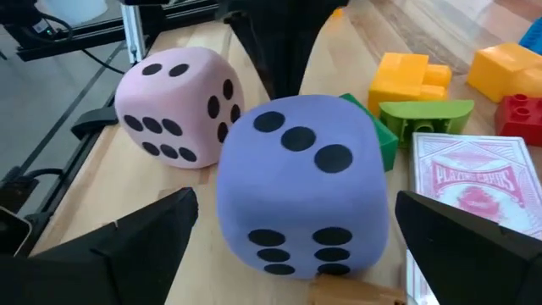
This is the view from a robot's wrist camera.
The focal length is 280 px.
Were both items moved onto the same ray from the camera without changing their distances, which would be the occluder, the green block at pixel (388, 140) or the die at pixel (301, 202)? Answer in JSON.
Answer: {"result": "the die"}
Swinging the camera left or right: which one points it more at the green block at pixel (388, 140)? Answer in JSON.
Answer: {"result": "right"}
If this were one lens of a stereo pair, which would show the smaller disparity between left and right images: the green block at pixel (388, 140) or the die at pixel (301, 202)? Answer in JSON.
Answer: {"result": "the green block"}
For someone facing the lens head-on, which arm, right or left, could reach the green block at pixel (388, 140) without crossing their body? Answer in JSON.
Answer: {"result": "left"}
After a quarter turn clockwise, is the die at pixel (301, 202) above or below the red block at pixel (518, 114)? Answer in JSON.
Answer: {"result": "above"}
